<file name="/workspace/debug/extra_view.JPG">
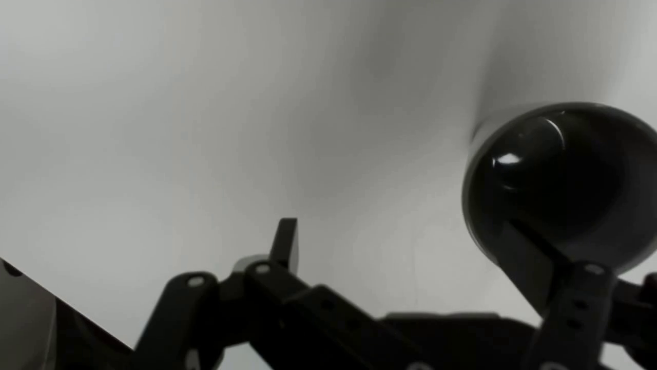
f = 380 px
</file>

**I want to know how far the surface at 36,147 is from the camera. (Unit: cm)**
45.4 centimetres.

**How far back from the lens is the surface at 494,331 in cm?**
9.1 centimetres.

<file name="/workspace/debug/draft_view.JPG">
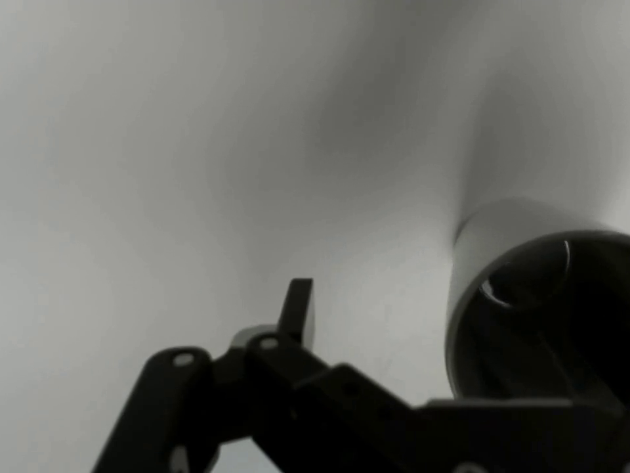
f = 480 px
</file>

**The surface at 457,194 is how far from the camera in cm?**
27.6 centimetres.

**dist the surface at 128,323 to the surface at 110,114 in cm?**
14.2 centimetres.

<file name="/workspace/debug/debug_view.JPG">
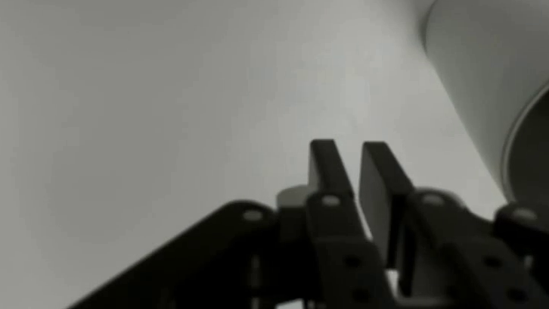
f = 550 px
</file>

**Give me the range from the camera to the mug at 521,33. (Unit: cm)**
21.9 centimetres.

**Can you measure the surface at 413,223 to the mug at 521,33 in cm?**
13.0 centimetres.

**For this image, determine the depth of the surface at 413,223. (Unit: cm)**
12.6 centimetres.

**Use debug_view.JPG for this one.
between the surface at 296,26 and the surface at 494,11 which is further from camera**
The surface at 296,26.

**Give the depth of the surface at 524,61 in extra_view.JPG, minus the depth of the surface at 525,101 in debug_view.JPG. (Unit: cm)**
8.2 centimetres.

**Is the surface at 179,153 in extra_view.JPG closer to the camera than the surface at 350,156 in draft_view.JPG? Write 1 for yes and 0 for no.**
0

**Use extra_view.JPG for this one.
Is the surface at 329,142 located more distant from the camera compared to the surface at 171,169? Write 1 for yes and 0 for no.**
0

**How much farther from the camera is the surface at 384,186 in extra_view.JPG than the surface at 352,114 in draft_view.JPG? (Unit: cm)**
5.4 centimetres.

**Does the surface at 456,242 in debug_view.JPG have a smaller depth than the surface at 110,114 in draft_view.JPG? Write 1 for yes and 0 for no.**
1

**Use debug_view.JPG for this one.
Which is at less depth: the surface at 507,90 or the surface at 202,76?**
The surface at 507,90.

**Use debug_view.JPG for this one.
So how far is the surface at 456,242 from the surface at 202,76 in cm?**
23.8 centimetres.

